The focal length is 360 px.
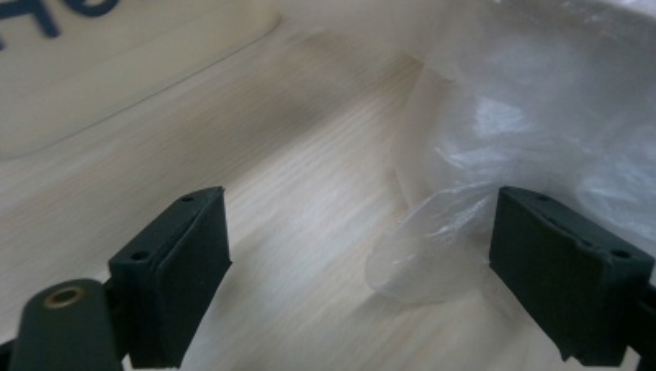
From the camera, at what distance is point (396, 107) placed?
145 mm

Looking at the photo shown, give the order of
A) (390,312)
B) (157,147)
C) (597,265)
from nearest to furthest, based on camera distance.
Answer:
(597,265)
(390,312)
(157,147)

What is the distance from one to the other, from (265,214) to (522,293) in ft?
0.260

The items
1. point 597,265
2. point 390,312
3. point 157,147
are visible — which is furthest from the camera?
point 157,147

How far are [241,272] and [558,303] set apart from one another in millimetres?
85

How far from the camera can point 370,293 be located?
0.111 meters

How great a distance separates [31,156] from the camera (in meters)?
0.129

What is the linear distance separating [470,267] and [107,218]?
0.116 m

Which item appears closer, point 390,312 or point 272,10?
point 390,312

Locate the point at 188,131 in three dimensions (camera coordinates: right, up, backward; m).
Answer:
(-0.053, 0.021, -0.136)

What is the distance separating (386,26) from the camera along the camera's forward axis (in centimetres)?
16.2

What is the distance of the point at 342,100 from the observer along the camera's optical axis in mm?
145

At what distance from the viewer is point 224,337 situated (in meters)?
0.104

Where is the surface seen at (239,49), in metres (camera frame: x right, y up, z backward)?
(-0.037, 0.057, -0.150)

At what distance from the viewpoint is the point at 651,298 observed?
6.1 cm

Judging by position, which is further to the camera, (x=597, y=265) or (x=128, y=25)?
(x=128, y=25)

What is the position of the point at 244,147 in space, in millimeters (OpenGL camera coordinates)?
(-31, 14, -133)

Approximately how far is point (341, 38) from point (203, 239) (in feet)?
0.387

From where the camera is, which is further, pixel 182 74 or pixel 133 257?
pixel 182 74

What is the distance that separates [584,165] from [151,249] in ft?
0.324

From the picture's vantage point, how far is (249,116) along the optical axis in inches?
5.50

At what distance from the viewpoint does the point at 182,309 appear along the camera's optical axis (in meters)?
0.069

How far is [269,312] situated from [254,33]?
0.362 ft
